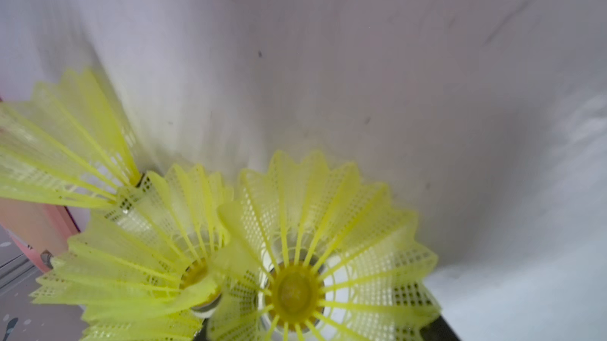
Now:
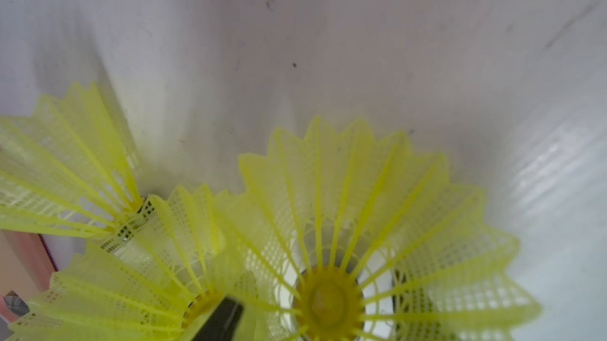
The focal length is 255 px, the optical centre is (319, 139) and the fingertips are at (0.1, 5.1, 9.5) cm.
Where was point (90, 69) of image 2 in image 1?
[83, 54]
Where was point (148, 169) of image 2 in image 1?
[144, 147]
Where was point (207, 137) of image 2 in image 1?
[192, 119]
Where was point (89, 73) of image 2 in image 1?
[83, 58]
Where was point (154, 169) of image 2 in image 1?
[150, 148]
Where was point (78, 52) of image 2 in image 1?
[72, 37]
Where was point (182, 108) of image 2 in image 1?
[167, 92]
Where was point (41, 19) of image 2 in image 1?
[37, 6]
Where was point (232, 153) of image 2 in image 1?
[214, 135]
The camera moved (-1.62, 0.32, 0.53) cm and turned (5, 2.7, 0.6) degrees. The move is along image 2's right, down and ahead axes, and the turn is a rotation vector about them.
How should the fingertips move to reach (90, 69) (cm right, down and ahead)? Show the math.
Same point in image 1: (83, 54)
Lens distortion: small
Corrected for the turn = (83, 54) rotated by (-5, -2.7, -0.6) degrees = (65, 77)
Parallax in x = 65 − 90 = -25 px
Pixels from centre = 65 − 319 = -254 px
Depth = (focal length × move right − pixels from centre × move ahead) ÷ parallax = (255 × (-1.62) − (-254) × 0.53) ÷ (-25) = (-413.1 − (-134.62)) ÷ (-25) = -278.48 ÷ (-25) = 11.1 cm
Right of the camera ≈ -10.0 cm
Down from the camera ≈ -2.8 cm
From the fingertips = (right, down, depth) − fingertips = (-10.0, -2.8, 11.1) − (0.1, 5.1, 9.5) = (-10.1, -7.9, 1.6) cm
If I closed now, would that point be between the fingertips? no
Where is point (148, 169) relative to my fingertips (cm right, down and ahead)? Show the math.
Same point in image 1: (144, 147)
Lens distortion: small
Corrected for the turn = (144, 147) rotated by (-5, -2.7, -0.6) degrees = (125, 172)
Parallax in x = 125 − 148 = -23 px
Pixels from centre = 125 − 319 = -194 px
Depth = (focal length × move right − pixels from centre × move ahead) ÷ parallax = (255 × (-1.62) − (-194) × 0.53) ÷ (-23) = (-413.1 − (-102.82)) ÷ (-23) = -310.28 ÷ (-23) = 13.5 cm
Right of the camera = (x − centre x) × depth ÷ focal length = (148 − 319) × 13.5 ÷ 255 = -9.1 cm
Down from the camera = (y − centre y) × depth ÷ focal length = (169 − 139) × 13.5 ÷ 255 = 1.6 cm
From the fingertips = (right, down, depth) − fingertips = (-9.1, 1.6, 13.5) − (0.1, 5.1, 9.5) = (-9.2, -3.5, 4.0) cm
If I closed now, would that point be between the fingertips? no
